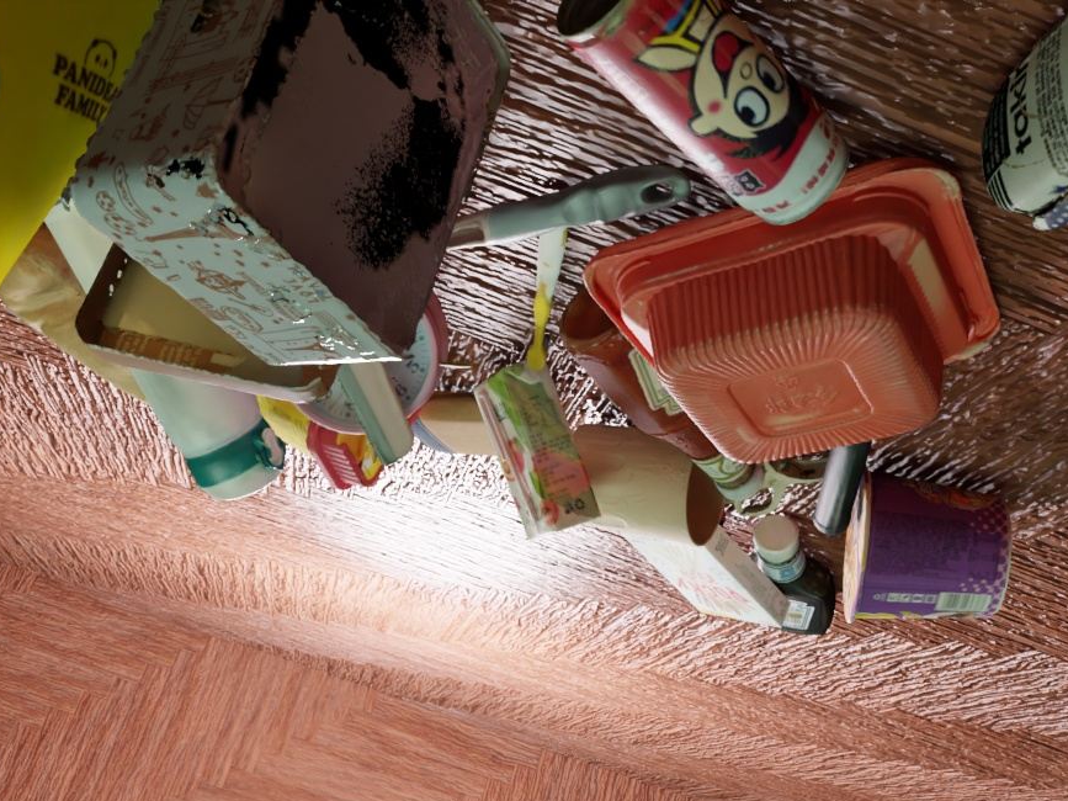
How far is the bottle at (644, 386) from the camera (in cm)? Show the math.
Opposite edges: (564, 311), (750, 498)
Actual size across the view ≈ 17.0 cm
Size in pixels = √((750 - 564)² + (498 - 311)²) = 264 px
Focal length ≈ 1130 px
Distance from the camera = focal length × actual size / size in pixels = 1130 × 17.0 / 264 = 72.8 cm
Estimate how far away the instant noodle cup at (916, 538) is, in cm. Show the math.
Opposite edges: (844, 548), (1011, 547)
Actual size across the view ≈ 11.6 cm
Size in pixels = √((1011 - 844)² + (548 - 547)²) = 167 px
Distance from the camera = focal length × actual size / size in pixels = 1130 × 11.6 / 167 = 78.5 cm
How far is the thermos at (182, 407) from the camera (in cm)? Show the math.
Opposite edges: (52, 209), (262, 490)
Actual size across the view ≈ 23.2 cm
Size in pixels = √((262 - 52)² + (490 - 209)²) = 351 px
Distance from the camera = focal length × actual size / size in pixels = 1130 × 23.2 / 351 = 74.7 cm
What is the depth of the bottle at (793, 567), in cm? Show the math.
Opposite edges: (771, 514), (820, 635)
Actual size across the view ≈ 11.5 cm
Size in pixels = √((820 - 771)² + (635 - 514)²) = 131 px
Distance from the camera = focal length × actual size / size in pixels = 1130 × 11.5 / 131 = 99.2 cm
